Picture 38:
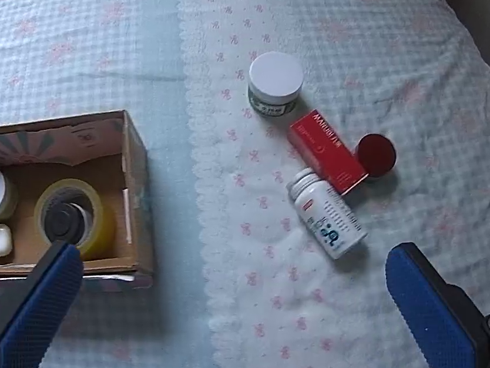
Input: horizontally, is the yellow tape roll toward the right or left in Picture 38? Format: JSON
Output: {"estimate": "left"}
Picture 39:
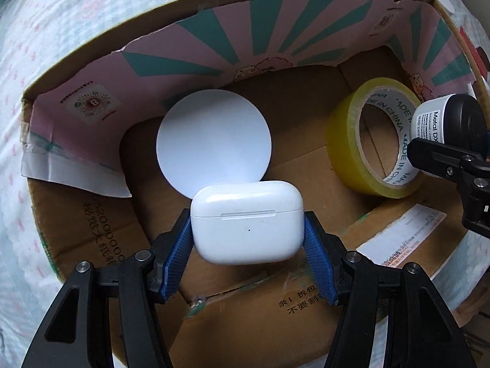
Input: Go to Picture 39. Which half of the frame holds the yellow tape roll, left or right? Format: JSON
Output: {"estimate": "right"}
